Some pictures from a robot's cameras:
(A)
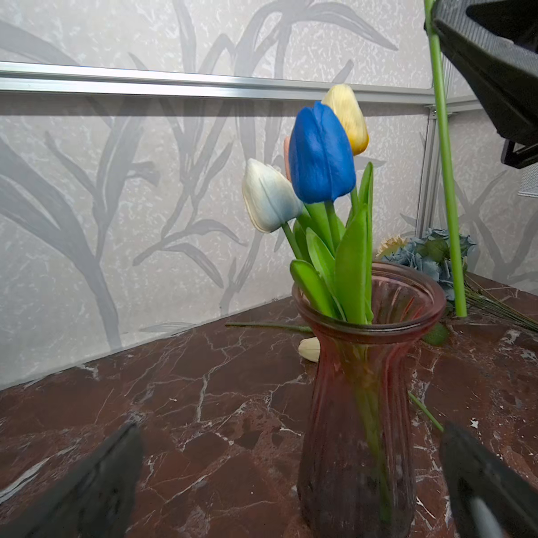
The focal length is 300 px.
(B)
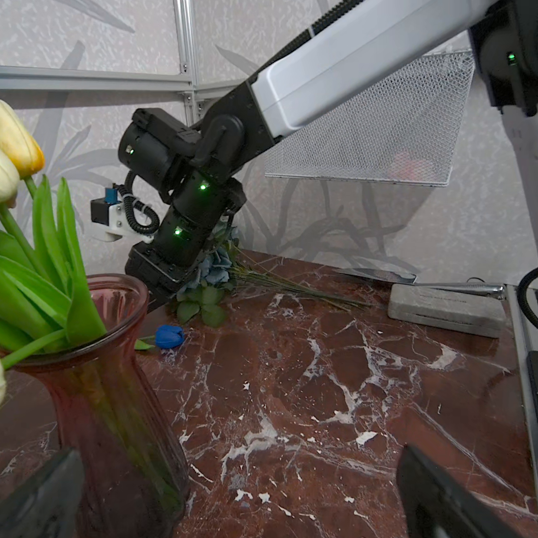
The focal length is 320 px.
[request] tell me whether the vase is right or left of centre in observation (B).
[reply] Left.
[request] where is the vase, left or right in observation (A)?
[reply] Right.
